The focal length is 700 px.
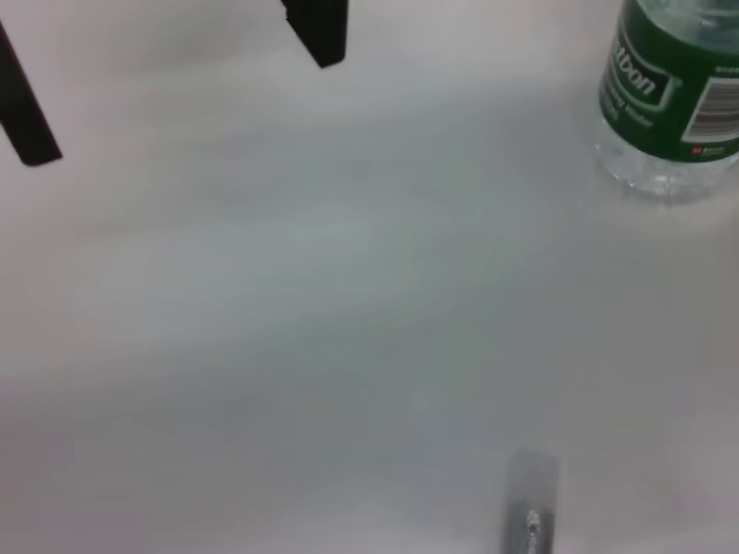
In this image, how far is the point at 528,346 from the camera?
0.24 metres

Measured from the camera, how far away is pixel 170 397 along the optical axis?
0.24 metres

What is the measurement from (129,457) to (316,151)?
142 mm

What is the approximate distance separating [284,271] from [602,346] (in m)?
0.12

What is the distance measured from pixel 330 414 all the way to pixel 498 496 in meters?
0.06

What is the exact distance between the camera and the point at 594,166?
0.916 ft

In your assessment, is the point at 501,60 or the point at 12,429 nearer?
the point at 12,429

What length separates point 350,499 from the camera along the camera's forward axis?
22.4cm

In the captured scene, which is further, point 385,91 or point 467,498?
point 385,91

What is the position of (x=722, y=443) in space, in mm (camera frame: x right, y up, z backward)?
(110, -53, -225)

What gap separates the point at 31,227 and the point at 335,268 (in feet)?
0.41

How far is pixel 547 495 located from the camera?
0.724 ft

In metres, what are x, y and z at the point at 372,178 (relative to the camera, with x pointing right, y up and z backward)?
(-0.002, 0.041, -0.287)

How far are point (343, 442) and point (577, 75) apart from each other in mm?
189

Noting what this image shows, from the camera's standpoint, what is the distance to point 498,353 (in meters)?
0.24

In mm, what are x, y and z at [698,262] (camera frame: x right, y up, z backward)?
(116, 6, -256)

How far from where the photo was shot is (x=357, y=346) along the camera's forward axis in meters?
0.25

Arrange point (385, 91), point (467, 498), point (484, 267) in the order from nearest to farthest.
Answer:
point (467, 498), point (484, 267), point (385, 91)

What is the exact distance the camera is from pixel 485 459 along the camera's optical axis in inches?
8.94

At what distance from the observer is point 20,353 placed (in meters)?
0.26

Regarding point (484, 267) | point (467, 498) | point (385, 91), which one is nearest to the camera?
point (467, 498)

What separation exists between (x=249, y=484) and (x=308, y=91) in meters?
0.17

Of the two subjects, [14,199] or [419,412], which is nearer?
[419,412]
